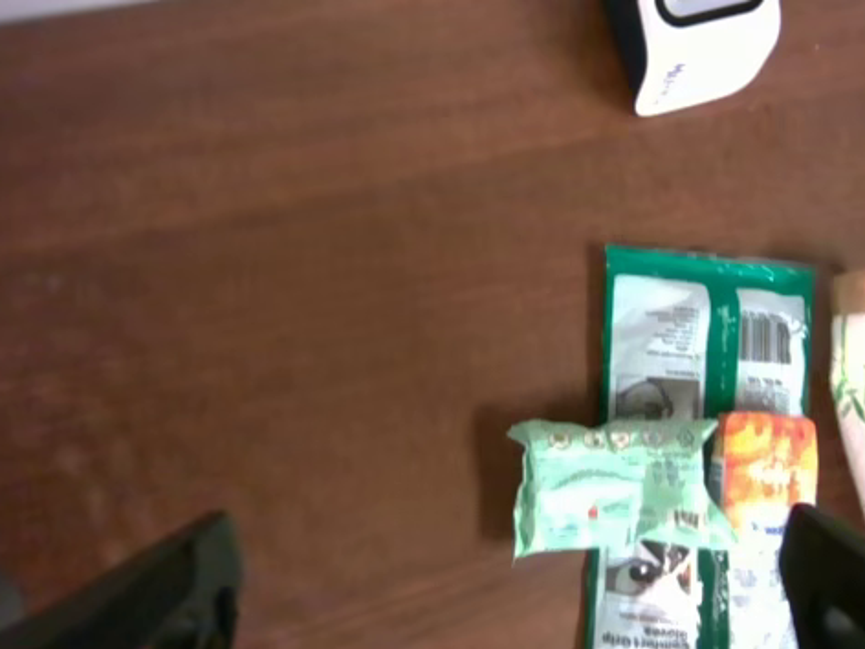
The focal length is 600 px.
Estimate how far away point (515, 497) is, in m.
0.36
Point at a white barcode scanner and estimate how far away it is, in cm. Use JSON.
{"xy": [697, 44], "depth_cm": 35.2}
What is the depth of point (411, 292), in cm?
37.4
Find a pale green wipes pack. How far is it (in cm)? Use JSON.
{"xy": [611, 488], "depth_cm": 33.2}
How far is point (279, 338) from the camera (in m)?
0.36
